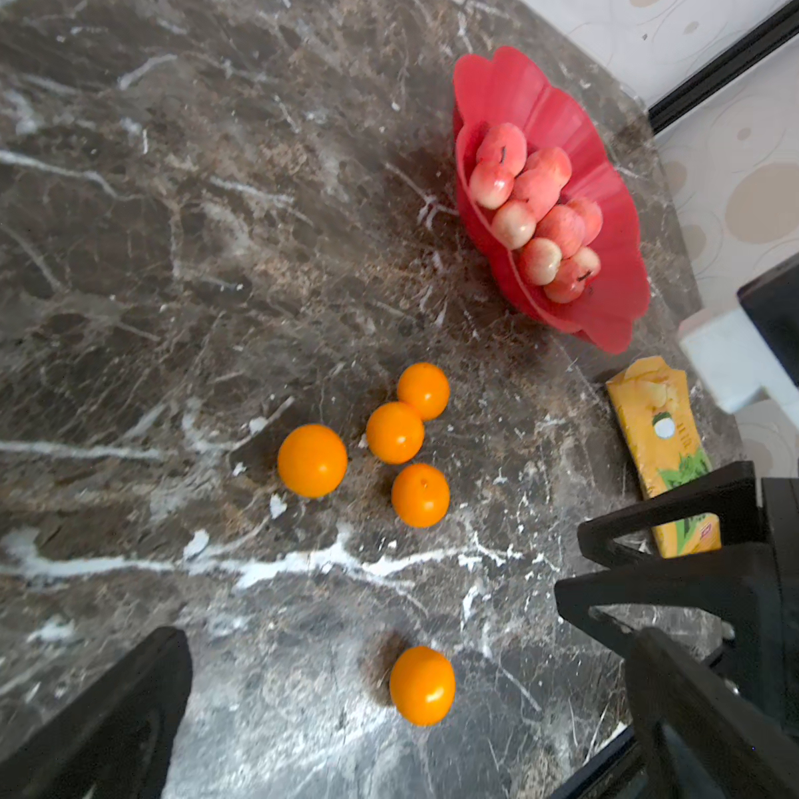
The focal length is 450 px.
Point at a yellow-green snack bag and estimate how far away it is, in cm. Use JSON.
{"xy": [649, 389], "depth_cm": 44.7}
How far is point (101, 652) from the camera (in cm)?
17.1
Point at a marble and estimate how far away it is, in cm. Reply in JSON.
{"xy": [121, 245], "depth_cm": 20.9}
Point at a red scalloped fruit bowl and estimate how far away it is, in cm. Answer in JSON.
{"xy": [503, 90], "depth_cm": 38.4}
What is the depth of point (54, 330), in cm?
18.6
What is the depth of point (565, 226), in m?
0.389
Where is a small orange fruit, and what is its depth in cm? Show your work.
Pixel: (423, 680)
Edges: (392, 671), (453, 701)
Size in the image = √((453 − 392)² + (701 − 671)²) = 68 px
True size ≈ 3.2 cm
Depth = focal length × true size ÷ size in the image = 450 × 3.2 ÷ 68 = 21.2 cm
